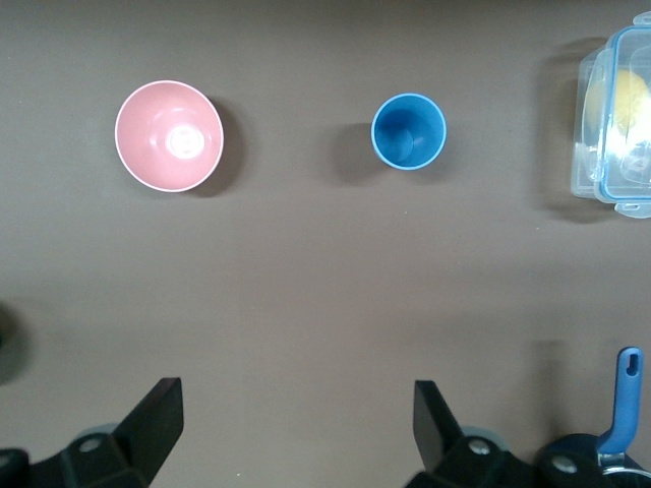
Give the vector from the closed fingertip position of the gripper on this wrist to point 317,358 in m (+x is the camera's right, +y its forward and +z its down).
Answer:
(-0.004, 0.414, 0.106)

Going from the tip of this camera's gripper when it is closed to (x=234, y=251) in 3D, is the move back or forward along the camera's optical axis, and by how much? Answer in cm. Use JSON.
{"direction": "forward", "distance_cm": 39.4}

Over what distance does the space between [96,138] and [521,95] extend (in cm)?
58.4

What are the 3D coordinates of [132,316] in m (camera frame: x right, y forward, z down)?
(-0.285, 0.570, 0.104)

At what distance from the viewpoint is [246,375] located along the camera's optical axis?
22.91 inches

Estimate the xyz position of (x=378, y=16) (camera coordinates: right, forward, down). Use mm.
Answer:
(67, 516, -302)

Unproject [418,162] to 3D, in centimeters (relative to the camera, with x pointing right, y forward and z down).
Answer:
(10.8, 46.9, -10.0)

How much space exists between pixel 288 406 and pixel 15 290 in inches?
16.99

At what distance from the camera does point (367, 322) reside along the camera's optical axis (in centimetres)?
57.1

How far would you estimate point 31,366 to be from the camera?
1.906 ft

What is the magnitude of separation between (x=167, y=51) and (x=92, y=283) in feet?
1.12

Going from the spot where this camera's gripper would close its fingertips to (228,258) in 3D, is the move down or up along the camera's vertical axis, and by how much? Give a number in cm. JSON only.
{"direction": "up", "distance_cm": 4.1}

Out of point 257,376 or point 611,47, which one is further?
point 257,376

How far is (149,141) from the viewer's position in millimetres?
519

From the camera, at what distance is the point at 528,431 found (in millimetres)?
594

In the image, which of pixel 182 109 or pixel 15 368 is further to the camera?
pixel 15 368

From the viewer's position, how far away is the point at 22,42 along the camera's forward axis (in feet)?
1.71

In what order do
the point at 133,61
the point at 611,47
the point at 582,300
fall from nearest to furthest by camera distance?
the point at 611,47, the point at 133,61, the point at 582,300

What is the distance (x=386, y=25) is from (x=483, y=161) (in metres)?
0.22

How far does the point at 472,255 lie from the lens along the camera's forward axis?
0.56 metres

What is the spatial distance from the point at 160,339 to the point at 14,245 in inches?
9.61

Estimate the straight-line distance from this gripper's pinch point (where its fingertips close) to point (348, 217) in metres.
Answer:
0.40

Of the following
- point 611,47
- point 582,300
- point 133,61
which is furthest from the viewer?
point 582,300

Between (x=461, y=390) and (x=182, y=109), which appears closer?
(x=182, y=109)

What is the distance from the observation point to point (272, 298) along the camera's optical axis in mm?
566

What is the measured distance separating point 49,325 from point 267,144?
0.42m

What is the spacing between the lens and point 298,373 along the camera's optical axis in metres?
0.58
